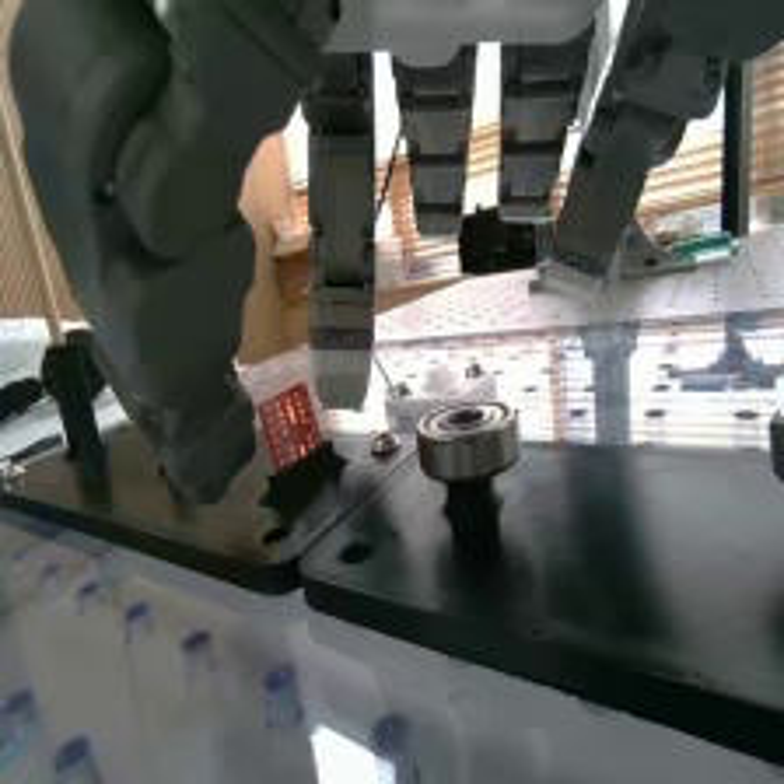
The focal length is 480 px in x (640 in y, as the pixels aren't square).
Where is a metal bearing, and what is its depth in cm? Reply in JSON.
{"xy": [463, 442], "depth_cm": 10.4}
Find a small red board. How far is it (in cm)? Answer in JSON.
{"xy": [288, 421], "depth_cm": 14.7}
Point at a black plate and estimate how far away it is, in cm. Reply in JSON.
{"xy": [649, 582], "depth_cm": 8.1}
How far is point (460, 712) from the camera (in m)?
0.075
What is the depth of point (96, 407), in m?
0.782
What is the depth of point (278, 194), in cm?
349.6
